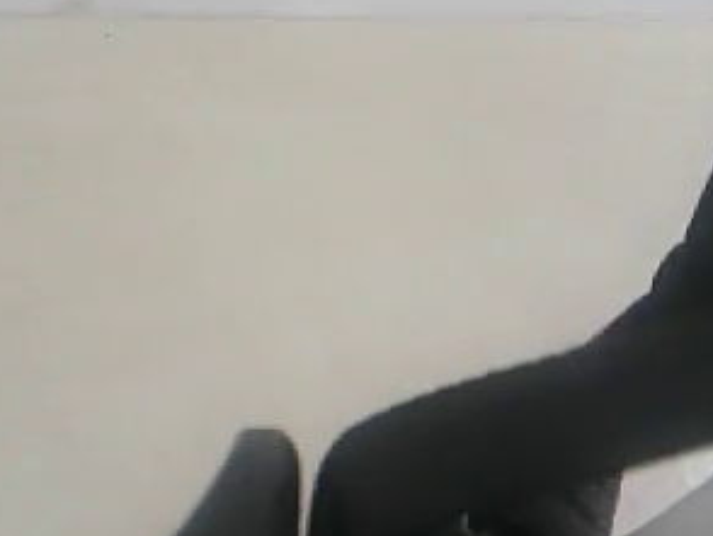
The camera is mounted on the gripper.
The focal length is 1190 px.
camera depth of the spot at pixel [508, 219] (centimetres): 60.4
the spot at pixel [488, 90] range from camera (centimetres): 71.0
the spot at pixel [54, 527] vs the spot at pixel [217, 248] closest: spot at pixel [54, 527]
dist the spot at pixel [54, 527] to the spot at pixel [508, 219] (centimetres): 31.5
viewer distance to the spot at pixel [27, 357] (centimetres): 40.2
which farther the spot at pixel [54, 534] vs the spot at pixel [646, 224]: spot at pixel [646, 224]
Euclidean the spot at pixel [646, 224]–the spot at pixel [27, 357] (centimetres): 38.0
